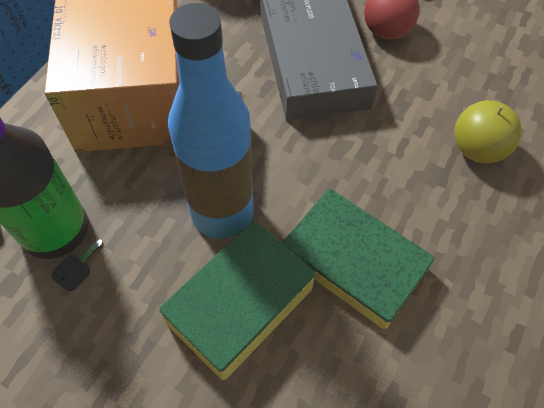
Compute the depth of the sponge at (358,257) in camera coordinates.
around 47.4 cm
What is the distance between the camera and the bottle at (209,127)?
around 37.5 cm
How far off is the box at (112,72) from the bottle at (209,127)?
around 16.3 cm
